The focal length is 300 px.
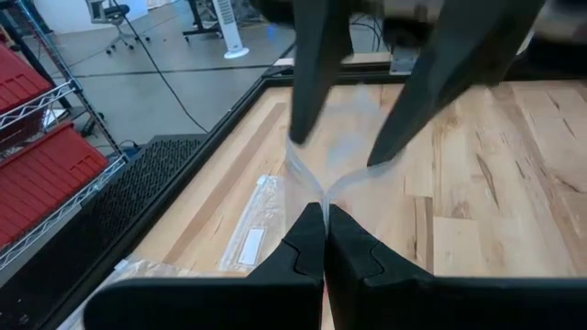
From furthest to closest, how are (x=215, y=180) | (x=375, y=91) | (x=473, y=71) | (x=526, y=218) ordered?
(x=375, y=91) > (x=215, y=180) > (x=526, y=218) > (x=473, y=71)

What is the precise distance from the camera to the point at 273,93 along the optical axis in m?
0.692

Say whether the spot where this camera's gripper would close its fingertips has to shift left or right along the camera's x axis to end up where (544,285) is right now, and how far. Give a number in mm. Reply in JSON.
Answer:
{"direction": "right", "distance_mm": 19}

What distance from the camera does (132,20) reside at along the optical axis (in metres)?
4.851

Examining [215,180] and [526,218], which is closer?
[526,218]

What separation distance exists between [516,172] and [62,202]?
132.7 centimetres

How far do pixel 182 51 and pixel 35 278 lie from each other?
4.105 meters

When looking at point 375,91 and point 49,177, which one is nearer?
point 375,91

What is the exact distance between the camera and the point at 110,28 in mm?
4978

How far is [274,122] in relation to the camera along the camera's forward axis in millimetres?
584

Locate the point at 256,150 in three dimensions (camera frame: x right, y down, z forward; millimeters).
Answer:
(-69, -30, 520)

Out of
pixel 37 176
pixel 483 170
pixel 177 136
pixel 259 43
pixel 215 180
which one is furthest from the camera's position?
pixel 259 43

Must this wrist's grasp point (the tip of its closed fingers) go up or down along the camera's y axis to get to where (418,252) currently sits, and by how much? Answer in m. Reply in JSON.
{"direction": "down", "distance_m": 0.071}

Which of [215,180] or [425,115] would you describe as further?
[215,180]

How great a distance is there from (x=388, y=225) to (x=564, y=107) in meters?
0.365

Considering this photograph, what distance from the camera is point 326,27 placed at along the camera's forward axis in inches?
4.88

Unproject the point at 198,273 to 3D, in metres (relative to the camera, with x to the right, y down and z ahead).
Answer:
(-0.112, 0.122, 0.341)

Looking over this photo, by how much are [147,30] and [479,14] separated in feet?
19.891

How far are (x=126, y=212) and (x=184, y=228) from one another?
371 millimetres

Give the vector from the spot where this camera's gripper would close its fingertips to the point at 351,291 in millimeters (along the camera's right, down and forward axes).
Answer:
(3, 9, -42)

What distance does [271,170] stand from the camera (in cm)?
46.7

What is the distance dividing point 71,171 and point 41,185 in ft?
0.333

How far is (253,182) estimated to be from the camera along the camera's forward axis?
453 mm

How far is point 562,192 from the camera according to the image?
0.340 meters

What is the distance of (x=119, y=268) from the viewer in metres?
0.361

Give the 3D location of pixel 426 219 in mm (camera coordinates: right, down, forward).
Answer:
(151, 60, 345)

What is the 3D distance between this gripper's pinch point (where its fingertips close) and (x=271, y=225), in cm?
27.8
